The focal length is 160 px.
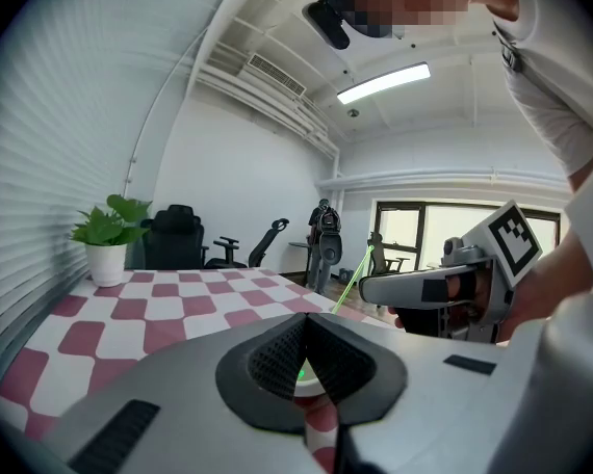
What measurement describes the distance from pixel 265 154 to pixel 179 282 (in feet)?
8.439

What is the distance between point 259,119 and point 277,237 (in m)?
2.095

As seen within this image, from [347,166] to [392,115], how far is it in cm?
136.1

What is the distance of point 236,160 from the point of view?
2.147 m

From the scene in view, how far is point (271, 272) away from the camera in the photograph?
0.596 metres

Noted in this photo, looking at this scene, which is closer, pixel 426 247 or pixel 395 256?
pixel 426 247

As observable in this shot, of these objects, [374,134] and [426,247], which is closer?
[426,247]

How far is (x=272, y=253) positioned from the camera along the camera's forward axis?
2.735 meters

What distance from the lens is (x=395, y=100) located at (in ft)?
5.868

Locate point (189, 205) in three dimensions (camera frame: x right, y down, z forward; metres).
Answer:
(-1.382, -0.405, 1.810)

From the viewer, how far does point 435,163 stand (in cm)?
187.1

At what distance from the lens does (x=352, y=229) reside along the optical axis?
314.9 centimetres

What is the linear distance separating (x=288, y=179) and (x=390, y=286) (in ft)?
9.523

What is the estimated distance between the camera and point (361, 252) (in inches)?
116.83

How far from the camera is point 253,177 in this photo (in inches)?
92.93

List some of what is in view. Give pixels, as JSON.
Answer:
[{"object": "cup", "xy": [302, 373]}, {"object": "stick", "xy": [354, 278]}]

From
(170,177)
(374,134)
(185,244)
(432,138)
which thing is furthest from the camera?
(374,134)

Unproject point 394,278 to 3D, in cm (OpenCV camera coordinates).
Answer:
(9.0, 3.8, 12.7)
